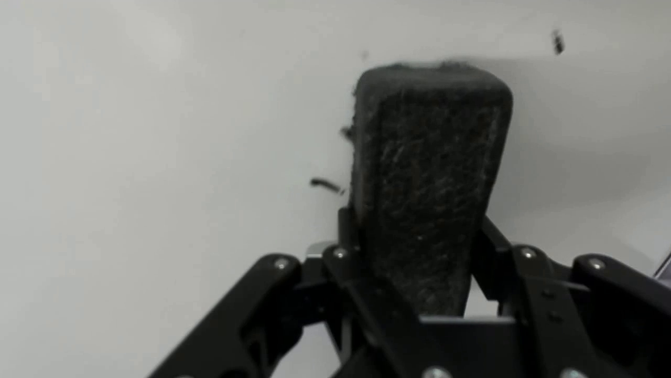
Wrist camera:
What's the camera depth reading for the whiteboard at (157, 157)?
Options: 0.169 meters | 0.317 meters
0.169 meters
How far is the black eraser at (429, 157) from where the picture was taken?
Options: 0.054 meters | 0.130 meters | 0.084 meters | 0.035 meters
0.130 meters
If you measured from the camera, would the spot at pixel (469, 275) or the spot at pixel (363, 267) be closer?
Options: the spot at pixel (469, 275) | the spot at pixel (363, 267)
the spot at pixel (363, 267)
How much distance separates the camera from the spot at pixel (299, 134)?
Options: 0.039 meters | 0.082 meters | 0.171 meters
0.171 meters
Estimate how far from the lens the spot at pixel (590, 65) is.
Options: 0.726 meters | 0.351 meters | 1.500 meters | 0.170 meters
0.170 meters
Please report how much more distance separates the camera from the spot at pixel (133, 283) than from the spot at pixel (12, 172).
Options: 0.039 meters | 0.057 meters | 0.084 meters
0.039 meters
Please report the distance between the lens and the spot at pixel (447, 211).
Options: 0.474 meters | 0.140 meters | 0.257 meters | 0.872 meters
0.140 meters
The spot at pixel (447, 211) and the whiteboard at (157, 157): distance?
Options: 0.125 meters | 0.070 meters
0.125 meters
